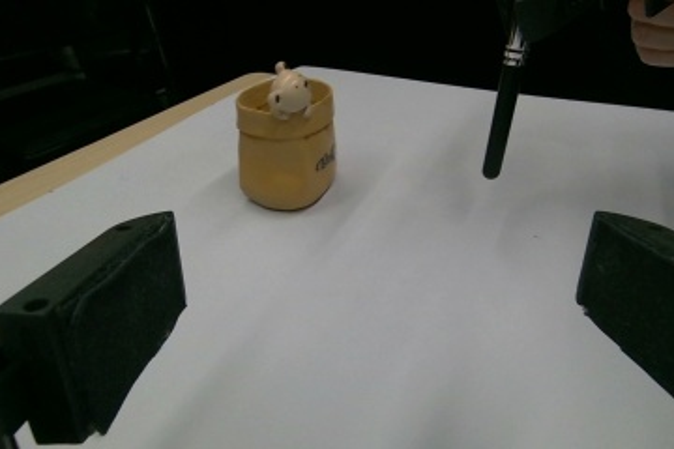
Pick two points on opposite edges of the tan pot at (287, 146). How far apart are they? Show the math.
Physical span ≈ 7.2 cm
Opposite edges: (237, 146), (335, 142)
Span in the image = √((335 - 237)² + (146 - 142)²) = 98 px
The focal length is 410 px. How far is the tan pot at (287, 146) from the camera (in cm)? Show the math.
Distance from the camera = focal length · physical span / span in the image = 410 · 7.2 / 98 = 30.1 cm
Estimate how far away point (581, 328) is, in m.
0.223
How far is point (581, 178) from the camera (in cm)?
34.7
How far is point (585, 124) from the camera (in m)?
0.435
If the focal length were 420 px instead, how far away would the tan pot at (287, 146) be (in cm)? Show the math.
Distance from the camera = focal length · physical span / span in the image = 420 · 7.2 / 98 = 30.9 cm
